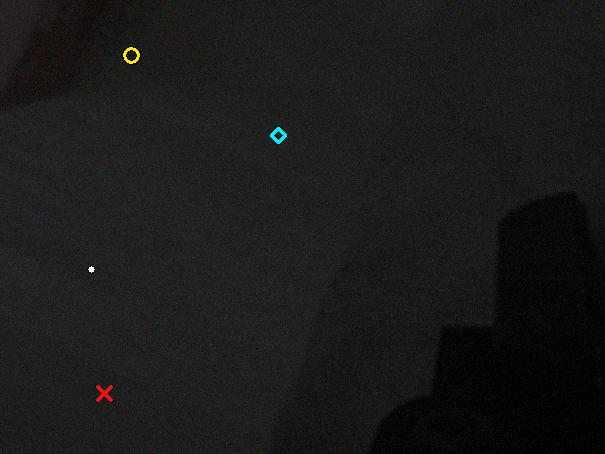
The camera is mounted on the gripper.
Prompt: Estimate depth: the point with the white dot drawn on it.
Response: 0.322 metres

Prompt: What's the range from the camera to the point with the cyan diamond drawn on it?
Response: 0.305 metres

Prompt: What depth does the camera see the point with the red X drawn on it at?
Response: 0.330 metres

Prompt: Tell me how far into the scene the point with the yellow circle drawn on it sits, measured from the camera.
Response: 0.307 metres

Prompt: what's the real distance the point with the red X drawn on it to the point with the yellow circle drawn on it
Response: 0.108 metres

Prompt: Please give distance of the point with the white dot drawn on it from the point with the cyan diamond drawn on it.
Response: 0.072 metres

